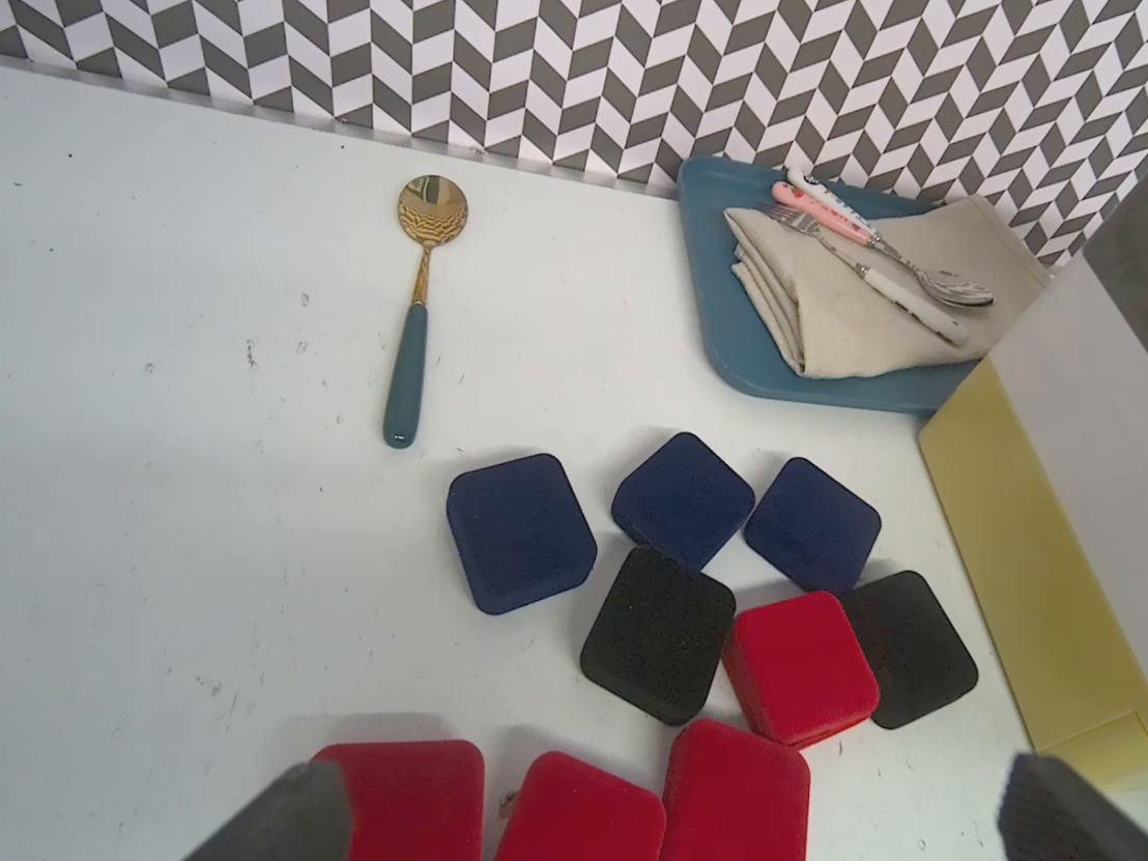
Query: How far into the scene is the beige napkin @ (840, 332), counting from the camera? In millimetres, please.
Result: About 438 millimetres from the camera.
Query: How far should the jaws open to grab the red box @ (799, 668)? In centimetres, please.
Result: Something like 6 centimetres.
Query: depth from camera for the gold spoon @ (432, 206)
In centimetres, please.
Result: The gold spoon @ (432, 206) sits about 45 centimetres away.
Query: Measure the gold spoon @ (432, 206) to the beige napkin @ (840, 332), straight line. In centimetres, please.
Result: About 27 centimetres.
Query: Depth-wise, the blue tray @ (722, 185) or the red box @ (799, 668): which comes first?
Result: Going with the red box.
